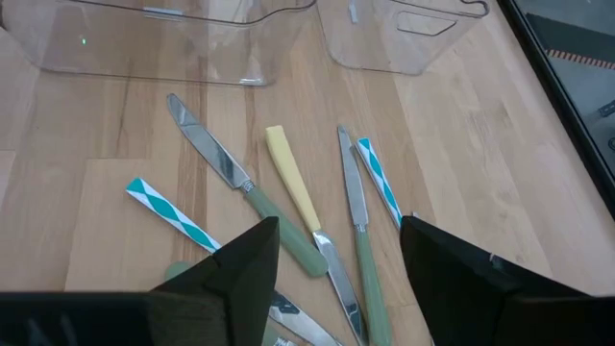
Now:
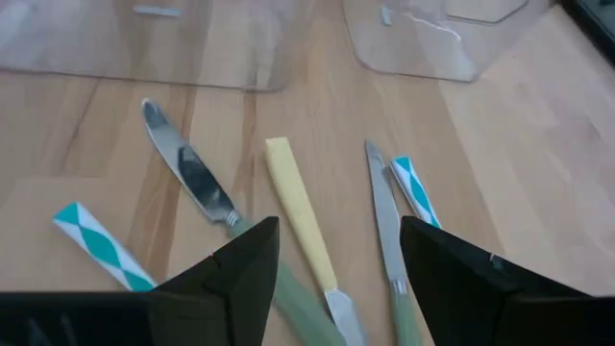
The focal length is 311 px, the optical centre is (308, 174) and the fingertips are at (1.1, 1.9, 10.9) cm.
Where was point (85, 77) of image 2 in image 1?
[116, 76]
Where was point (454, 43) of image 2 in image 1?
[406, 43]
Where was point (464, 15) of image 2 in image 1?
[411, 29]
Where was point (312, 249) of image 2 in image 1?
[303, 204]
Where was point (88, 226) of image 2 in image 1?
[152, 194]
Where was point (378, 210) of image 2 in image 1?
[346, 178]
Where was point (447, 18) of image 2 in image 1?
[400, 28]
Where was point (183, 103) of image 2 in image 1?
[197, 97]
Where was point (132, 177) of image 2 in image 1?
[170, 157]
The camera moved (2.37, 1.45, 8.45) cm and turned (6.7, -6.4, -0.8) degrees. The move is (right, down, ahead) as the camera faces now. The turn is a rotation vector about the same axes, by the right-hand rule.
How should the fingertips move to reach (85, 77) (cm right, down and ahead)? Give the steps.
In image 1: (116, 76)
Lens distortion: small
Without the rotation = (116, 76) rotated by (-6.7, 6.4, 0.8) degrees = (167, 117)
Disparity in x = 167 − 85 = 82 px
Pixels from centre = 167 − 308 = -141 px
Depth = (focal length × move right − pixels from centre × move ahead) ÷ disparity = (311 × 2.37 − (-141) × 8.45) ÷ 82 = (737.07 − (-1191.45)) ÷ 82 = 1928.52 ÷ 82 = 23.5 cm
Right of the camera ≈ -17.1 cm
Down from the camera ≈ -7.4 cm
Offset = (right, down, depth) − fingertips = (-17.1, -7.4, 23.5) − (1.1, 1.9, 10.9) = (-18.2, -9.3, 12.6) cm
Is that point where the fingertips would close? no
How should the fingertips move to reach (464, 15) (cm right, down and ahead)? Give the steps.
In image 1: (411, 29)
Lens distortion: small
Without the rotation = (411, 29) rotated by (-6.7, 6.4, 0.8) degrees = (447, 68)
Disparity in y = 68 − 15 = 53 px
Pixels from centre = 68 − 174 = -106 px
Depth = (focal length × move down − pixels from centre × move ahead) ÷ disparity = (311 × 1.45 − (-106) × 8.45) ÷ 53 = (450.95 − (-895.7)) ÷ 53 = 1346.65 ÷ 53 = 25.4 cm
Right of the camera ≈ 12.8 cm
Down from the camera ≈ -13.1 cm
Offset = (right, down, depth) − fingertips = (12.8, -13.1, 25.4) − (1.1, 1.9, 10.9) = (11.7, -15.0, 14.5) cm
Is that point where the fingertips would close? no
